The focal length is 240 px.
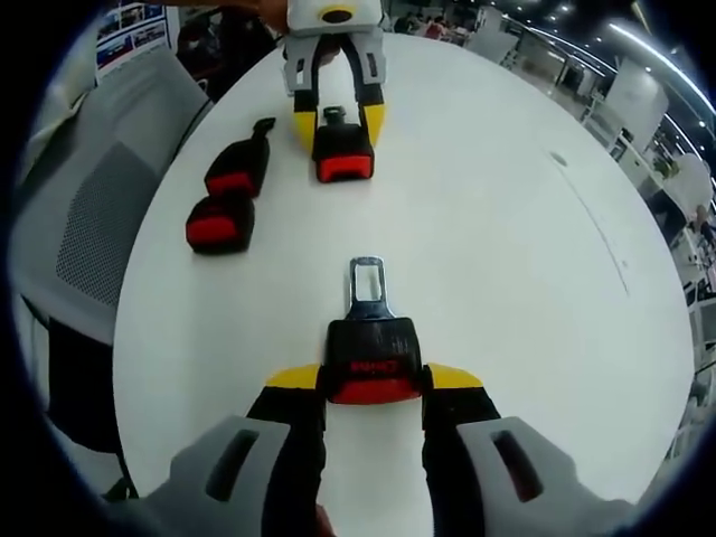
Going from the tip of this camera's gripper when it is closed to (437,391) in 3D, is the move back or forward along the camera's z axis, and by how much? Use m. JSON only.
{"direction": "back", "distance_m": 0.040}

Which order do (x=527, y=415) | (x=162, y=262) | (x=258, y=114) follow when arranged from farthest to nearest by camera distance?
1. (x=258, y=114)
2. (x=162, y=262)
3. (x=527, y=415)

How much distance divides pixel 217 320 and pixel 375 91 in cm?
23.7

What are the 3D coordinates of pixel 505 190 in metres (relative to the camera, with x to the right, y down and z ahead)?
(0.169, -0.092, 0.240)

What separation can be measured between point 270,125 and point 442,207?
9.39 inches

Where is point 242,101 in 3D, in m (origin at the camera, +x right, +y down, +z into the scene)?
(-0.230, -0.311, 0.320)

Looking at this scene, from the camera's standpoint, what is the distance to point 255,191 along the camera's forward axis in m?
0.182

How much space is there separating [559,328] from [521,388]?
0.075m

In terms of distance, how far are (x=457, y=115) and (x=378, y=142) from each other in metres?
0.178

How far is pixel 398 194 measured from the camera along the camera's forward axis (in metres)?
0.214

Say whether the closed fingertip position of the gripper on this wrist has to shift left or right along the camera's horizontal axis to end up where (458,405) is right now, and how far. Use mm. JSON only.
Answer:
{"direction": "right", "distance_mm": 31}

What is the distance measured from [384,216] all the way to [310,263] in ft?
0.244

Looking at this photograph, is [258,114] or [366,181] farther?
[258,114]

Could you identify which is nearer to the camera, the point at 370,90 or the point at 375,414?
the point at 375,414

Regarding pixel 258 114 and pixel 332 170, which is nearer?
pixel 332 170

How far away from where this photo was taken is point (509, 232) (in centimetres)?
20.7

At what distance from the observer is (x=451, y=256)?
0.184 m

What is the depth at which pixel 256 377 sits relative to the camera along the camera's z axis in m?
0.127

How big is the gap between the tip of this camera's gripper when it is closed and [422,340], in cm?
4.3

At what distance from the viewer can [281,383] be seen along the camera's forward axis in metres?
0.086

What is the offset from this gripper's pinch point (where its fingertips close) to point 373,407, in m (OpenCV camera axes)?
(0.001, 0.024, 0.001)

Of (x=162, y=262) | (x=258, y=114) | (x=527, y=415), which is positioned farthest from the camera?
(x=258, y=114)

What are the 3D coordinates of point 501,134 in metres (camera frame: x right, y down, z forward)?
(0.225, -0.218, 0.299)

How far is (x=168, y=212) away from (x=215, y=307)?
0.464 ft

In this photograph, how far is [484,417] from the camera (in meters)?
0.063

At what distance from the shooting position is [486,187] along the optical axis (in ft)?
0.778

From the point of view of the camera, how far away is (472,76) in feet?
1.448
